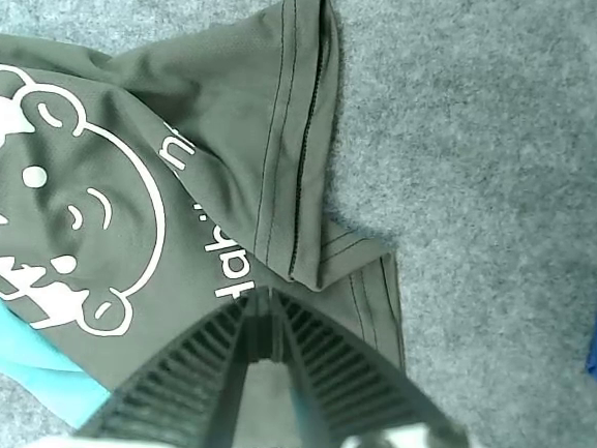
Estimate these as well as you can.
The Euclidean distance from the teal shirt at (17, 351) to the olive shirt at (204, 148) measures 14.0 centimeters.
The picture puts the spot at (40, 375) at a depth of 25.6 centimeters.
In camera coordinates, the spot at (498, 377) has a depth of 25.4 centimeters.
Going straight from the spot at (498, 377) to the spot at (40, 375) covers 24.9 centimeters.
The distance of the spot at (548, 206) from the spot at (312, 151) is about 12.3 centimeters.
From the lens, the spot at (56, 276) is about 22.3 centimeters away.
